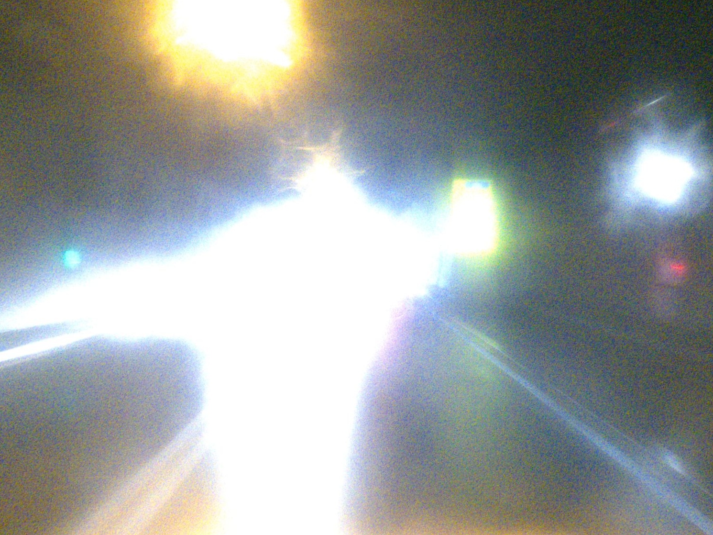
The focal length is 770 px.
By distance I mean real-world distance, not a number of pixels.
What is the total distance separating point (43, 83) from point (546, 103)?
2274cm

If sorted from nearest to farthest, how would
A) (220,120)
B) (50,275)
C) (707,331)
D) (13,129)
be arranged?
(707,331), (13,129), (50,275), (220,120)

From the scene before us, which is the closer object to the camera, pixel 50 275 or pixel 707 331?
pixel 707 331

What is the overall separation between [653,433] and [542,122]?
26832 millimetres

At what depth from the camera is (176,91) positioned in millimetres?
16455

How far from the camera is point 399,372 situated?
33.1 metres

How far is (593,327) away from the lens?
15994 mm

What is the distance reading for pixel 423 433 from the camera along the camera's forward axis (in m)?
32.6

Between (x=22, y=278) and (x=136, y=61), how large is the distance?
4698mm

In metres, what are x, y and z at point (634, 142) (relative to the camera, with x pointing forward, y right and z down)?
(13.62, 4.97, -2.12)

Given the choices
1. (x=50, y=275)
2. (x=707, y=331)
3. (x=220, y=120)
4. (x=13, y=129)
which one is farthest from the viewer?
(x=220, y=120)

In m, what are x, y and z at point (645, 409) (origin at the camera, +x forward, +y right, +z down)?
(7.80, 2.94, 1.38)

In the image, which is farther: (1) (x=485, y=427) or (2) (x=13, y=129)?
(1) (x=485, y=427)

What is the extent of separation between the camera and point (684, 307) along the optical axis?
48.5ft

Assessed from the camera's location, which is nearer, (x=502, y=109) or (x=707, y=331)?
(x=707, y=331)

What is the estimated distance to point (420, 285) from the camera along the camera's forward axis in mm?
33282

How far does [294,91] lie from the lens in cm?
1673

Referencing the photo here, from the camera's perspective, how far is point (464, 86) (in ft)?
106

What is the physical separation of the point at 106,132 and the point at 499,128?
1870cm

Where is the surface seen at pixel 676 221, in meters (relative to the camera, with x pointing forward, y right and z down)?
(13.43, 5.65, -0.77)

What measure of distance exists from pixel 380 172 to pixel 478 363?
889cm

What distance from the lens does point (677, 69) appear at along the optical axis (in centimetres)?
1316

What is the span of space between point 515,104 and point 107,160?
1866 cm
